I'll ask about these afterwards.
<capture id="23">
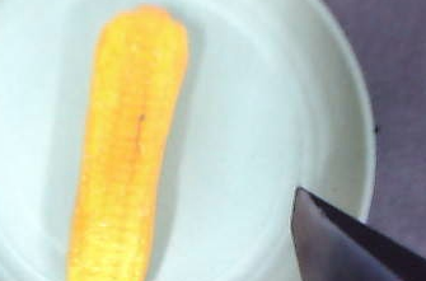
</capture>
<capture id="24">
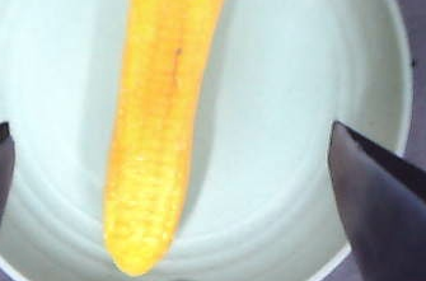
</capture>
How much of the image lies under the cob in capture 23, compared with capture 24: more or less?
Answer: less
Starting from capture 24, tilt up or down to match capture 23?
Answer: up
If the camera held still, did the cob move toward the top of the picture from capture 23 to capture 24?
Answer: yes
